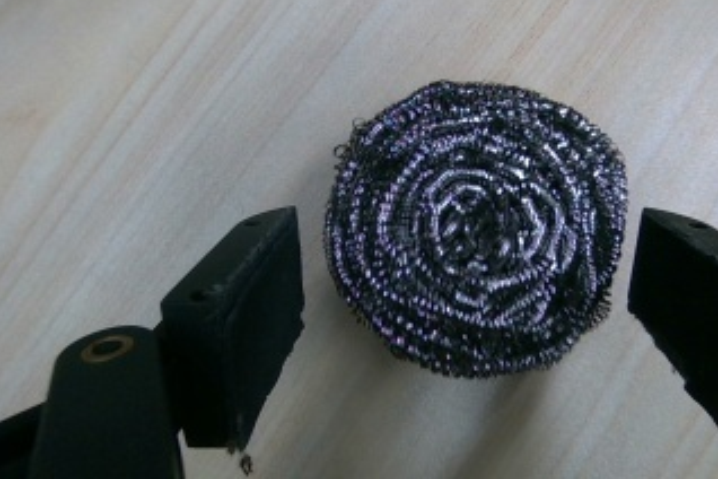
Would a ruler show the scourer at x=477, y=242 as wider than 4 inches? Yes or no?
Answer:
no
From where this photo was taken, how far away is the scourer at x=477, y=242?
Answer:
3.3 inches or so.
